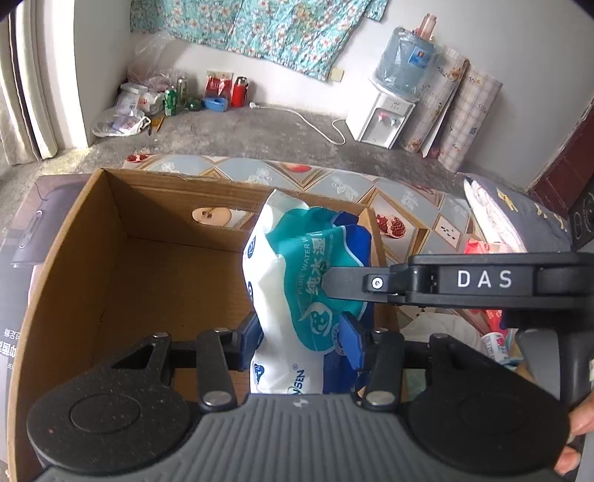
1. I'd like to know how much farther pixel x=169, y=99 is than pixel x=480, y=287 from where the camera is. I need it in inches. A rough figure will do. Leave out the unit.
44
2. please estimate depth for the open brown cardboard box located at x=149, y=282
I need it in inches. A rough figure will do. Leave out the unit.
11
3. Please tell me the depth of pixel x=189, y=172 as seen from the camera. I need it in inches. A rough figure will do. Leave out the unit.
16
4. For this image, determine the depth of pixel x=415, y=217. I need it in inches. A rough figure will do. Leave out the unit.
19
